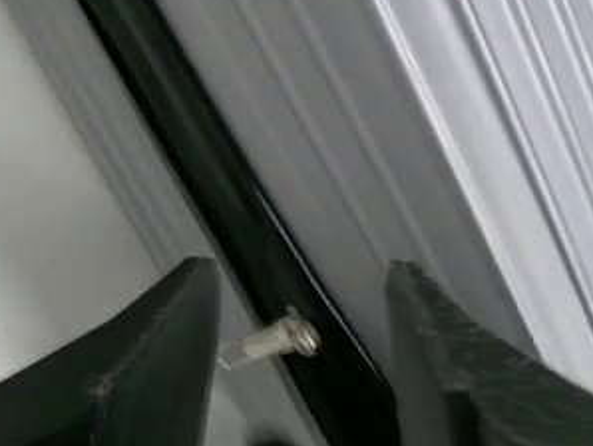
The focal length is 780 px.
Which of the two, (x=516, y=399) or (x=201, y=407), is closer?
(x=516, y=399)

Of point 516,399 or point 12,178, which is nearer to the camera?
point 516,399

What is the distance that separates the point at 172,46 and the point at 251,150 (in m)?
0.043

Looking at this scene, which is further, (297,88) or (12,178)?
(12,178)

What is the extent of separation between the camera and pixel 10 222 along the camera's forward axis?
0.362 metres

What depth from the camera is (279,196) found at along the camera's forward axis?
0.876 ft

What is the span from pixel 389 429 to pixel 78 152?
19.6 centimetres

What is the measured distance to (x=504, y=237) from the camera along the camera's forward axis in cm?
22.7

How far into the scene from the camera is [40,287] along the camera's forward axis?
1.217ft

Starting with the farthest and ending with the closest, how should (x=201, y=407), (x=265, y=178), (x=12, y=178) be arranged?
1. (x=12, y=178)
2. (x=265, y=178)
3. (x=201, y=407)

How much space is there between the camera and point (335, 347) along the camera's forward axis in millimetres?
294

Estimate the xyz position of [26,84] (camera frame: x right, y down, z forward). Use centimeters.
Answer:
(-12.5, -6.5, 36.5)

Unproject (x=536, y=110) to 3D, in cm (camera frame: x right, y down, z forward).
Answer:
(7.2, -3.4, 22.8)

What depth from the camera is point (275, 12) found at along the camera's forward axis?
0.717 feet

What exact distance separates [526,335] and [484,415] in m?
0.170

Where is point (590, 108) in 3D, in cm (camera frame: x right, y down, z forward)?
(9.4, -3.7, 24.4)

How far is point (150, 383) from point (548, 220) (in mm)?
168

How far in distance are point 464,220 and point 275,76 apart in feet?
0.230

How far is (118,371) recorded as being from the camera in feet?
0.299

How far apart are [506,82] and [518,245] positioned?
0.159 ft

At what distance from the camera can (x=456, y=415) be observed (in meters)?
0.076

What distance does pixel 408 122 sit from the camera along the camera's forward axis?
214 mm

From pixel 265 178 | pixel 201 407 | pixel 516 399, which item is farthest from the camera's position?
pixel 265 178
